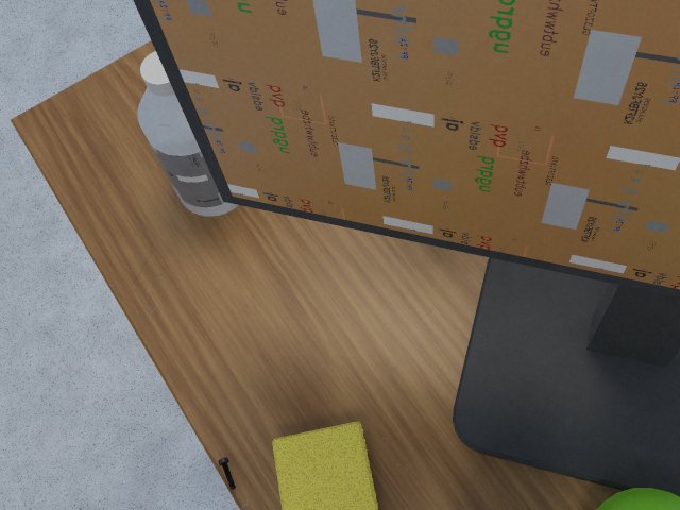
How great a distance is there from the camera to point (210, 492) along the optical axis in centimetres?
148.1

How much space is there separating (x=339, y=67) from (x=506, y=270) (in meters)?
0.308

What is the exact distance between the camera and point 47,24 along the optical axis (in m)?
2.020

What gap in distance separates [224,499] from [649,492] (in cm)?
108.7

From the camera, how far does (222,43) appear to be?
371 mm

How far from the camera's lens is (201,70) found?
395 mm

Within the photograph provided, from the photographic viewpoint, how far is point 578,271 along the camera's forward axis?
1.542 feet

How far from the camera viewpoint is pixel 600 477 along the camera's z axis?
0.554m

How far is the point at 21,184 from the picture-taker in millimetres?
1817

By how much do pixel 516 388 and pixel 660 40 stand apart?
0.338 metres

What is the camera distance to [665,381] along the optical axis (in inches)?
22.76

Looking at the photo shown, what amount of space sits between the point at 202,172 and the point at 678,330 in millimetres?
353

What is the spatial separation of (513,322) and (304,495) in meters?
0.197

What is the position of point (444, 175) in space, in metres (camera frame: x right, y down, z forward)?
(0.053, -0.040, 0.418)

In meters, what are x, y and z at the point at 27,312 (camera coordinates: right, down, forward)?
(-0.636, 0.118, 1.676)

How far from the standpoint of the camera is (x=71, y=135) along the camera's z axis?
2.414 feet

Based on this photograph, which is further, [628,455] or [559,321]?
[559,321]

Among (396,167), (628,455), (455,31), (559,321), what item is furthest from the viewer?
(559,321)

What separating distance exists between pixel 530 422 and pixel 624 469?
6.7 cm

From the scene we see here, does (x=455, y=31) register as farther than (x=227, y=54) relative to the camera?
No

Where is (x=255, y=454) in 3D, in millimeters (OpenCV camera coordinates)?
(-61, 143, 594)

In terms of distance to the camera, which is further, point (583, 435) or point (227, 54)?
point (583, 435)

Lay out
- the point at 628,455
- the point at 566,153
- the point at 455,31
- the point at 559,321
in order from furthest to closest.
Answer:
the point at 559,321
the point at 628,455
the point at 566,153
the point at 455,31
